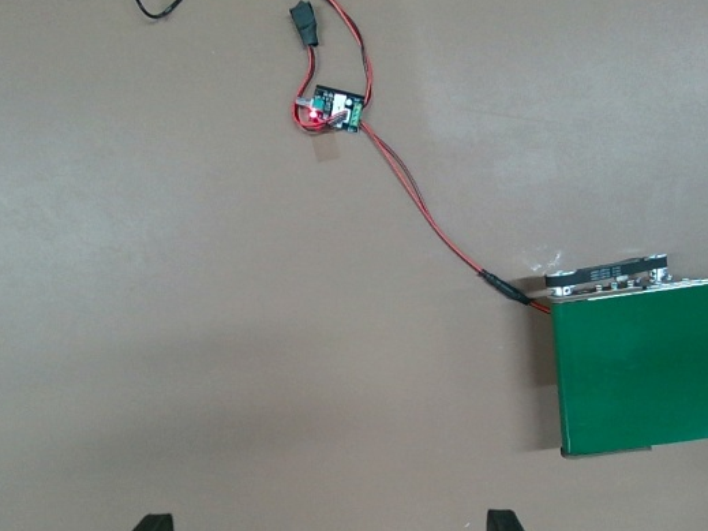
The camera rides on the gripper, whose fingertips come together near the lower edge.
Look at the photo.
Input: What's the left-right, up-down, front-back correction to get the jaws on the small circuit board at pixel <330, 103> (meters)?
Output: left by 0.025 metres; up by 0.244 metres; forward by 0.368 metres
